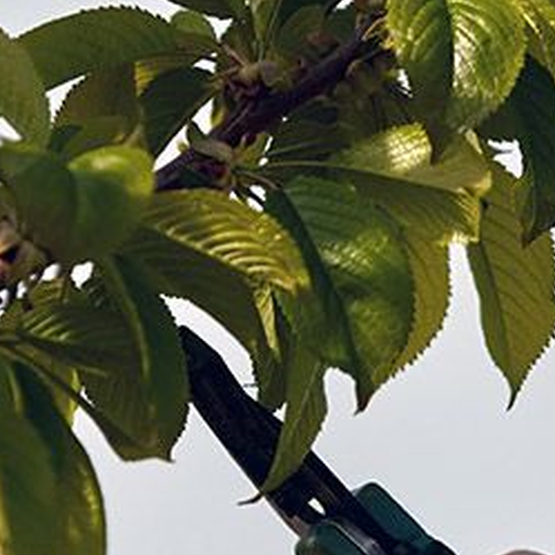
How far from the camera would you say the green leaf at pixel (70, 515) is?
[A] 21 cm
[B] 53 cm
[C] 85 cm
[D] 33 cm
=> C
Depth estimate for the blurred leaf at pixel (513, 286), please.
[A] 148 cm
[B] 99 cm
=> B
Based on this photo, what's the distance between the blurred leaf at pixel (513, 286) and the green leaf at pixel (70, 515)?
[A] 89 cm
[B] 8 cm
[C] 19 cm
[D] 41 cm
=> C
